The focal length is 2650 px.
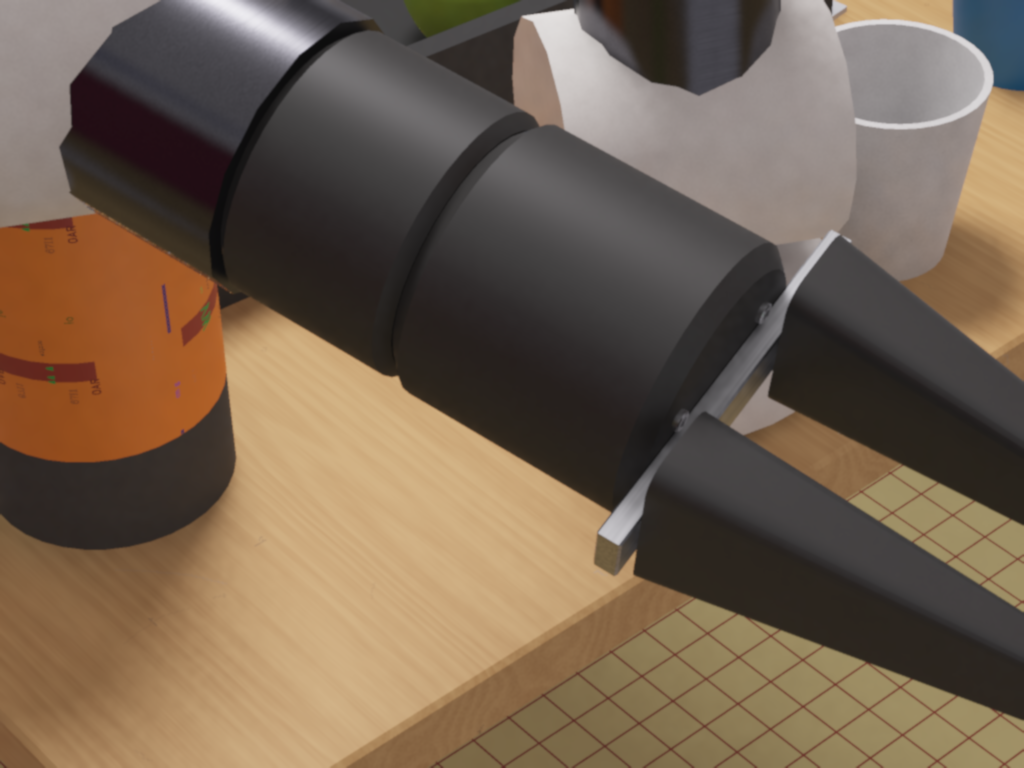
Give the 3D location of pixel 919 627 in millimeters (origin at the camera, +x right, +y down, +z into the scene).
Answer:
(81, 49, 528)

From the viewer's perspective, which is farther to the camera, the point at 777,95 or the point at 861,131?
the point at 861,131

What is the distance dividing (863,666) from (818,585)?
135.7cm

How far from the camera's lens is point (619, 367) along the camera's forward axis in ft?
1.775

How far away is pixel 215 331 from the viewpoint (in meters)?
0.891

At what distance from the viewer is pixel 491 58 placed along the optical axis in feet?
3.360

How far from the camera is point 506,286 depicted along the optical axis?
549mm

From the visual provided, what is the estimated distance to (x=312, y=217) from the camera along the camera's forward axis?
0.564m

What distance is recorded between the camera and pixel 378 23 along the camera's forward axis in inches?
45.56

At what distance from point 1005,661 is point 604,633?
1.229 ft

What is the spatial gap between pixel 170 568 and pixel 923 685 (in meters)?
1.047

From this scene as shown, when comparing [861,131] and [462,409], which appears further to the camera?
[861,131]

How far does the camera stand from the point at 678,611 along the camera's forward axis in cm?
191.3

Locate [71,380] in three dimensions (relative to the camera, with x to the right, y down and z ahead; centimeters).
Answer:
(-14.3, -0.1, 85.8)

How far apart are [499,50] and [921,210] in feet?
0.572

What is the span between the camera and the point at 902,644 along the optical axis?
0.536m

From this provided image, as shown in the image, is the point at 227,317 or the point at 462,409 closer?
the point at 462,409
